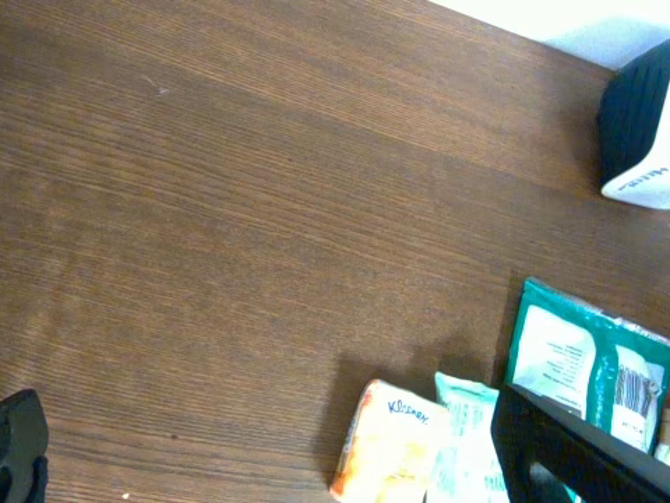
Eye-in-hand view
Q1. After a vertical cut through the gripper's center, which piece, right or left, should I keep to hold on to the barcode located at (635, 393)?
A1. Right.

Q2. Which side of the frame, right or left, would you cut away to lose the pale green pack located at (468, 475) while keeping the barcode?
A2. Left.

Q3. Looking from the camera, where would a wedge on the light green packet located at (588, 358) stop it from drifting sideways into the pale green pack, left or right?
A3. Left.

Q4. Would a line sliding down from the top of the photo reach the barcode before the pale green pack?
A4. Yes.

Q5. If the items were listed from top to bottom as they appear in the image, would the pale green pack come after the barcode?
A5. Yes.

